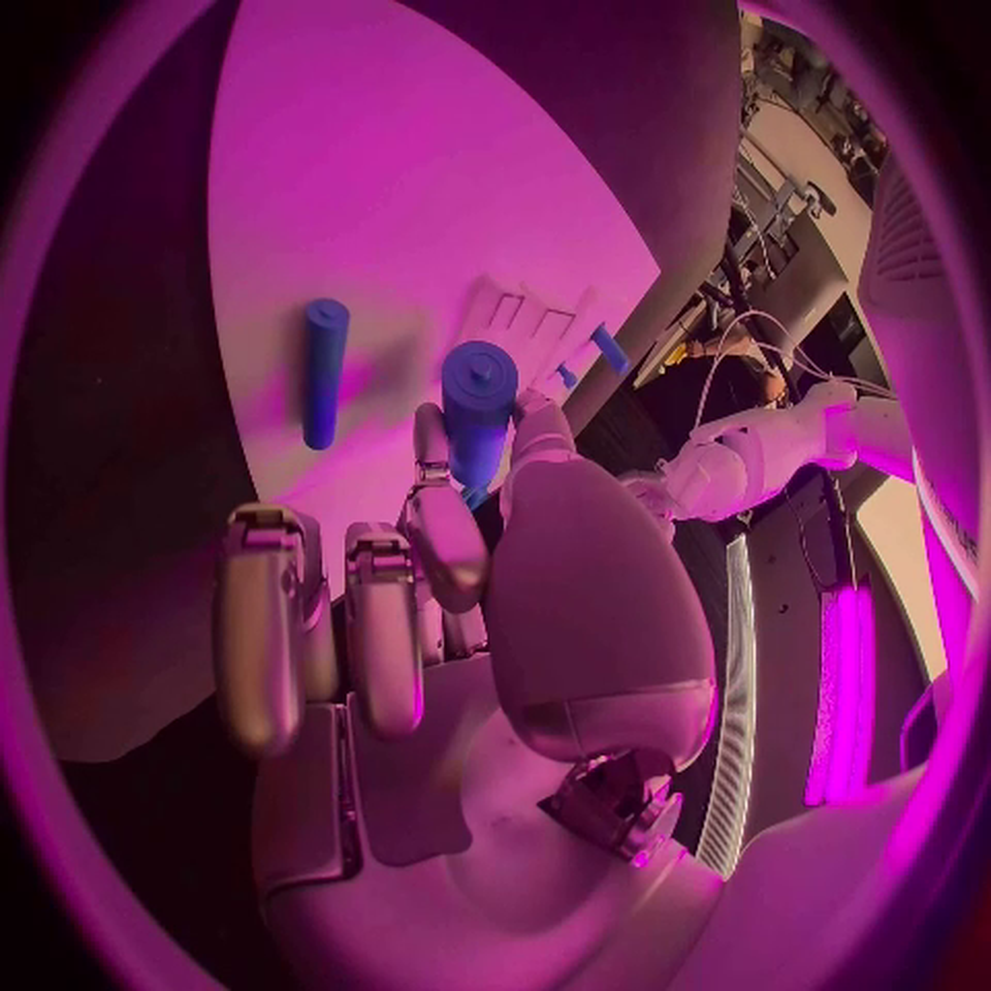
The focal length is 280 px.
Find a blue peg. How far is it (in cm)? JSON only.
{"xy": [323, 368], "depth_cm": 7.8}
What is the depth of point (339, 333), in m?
0.07
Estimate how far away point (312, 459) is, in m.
0.12
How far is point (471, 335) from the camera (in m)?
0.13
